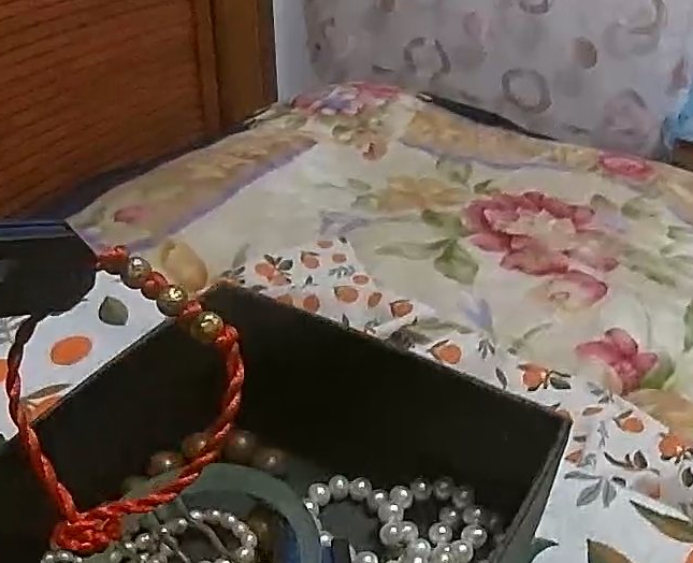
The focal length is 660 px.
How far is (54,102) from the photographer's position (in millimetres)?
974

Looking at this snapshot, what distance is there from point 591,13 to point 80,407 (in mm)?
1912

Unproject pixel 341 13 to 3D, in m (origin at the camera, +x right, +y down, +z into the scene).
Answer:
(-0.008, -0.913, 2.117)

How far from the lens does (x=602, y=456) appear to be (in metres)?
0.565

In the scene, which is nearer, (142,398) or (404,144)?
(142,398)

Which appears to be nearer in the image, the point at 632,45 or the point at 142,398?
the point at 142,398

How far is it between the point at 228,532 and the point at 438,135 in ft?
3.864

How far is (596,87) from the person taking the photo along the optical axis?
181.6 centimetres

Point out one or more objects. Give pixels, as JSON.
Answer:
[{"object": "red cord bracelet", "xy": [140, 426]}, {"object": "open black box", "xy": [537, 473]}]

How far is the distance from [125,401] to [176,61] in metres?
1.126

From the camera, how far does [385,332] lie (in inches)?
26.39

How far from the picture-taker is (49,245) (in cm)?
13.3

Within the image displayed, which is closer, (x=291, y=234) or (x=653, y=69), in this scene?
(x=291, y=234)

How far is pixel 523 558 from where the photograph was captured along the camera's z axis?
0.195m

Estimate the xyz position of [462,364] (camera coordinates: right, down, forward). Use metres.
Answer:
(0.114, 0.080, 0.642)

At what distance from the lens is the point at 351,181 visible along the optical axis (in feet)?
3.680

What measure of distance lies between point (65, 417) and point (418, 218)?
0.866 meters

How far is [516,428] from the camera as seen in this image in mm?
180
